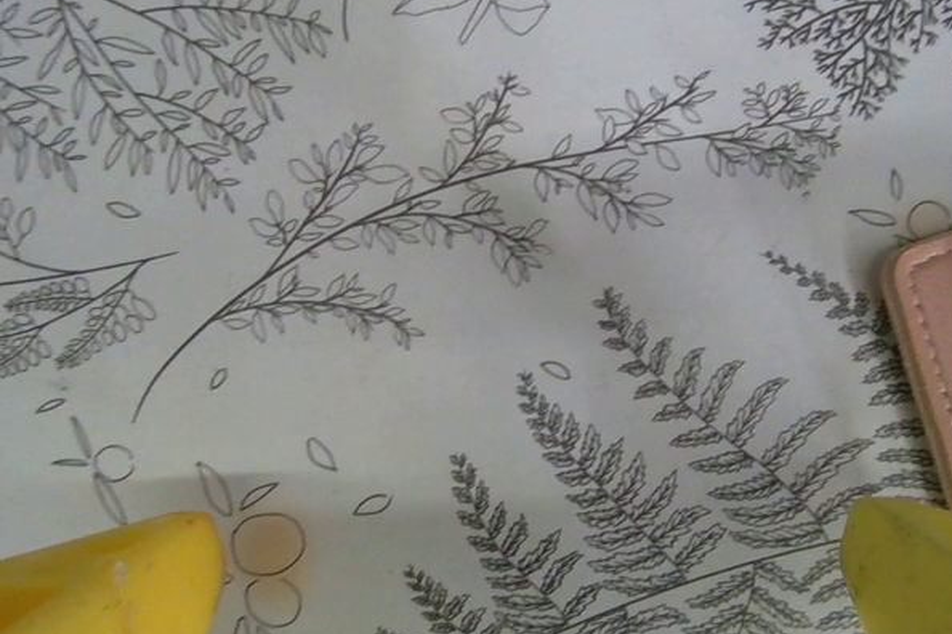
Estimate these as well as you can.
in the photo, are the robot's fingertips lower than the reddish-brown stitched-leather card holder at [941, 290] Yes
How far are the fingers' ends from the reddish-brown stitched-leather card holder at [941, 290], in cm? Approximately 7.7 centimetres
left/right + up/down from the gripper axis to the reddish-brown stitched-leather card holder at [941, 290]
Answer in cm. Right 6.7 centimetres; up 3.1 centimetres
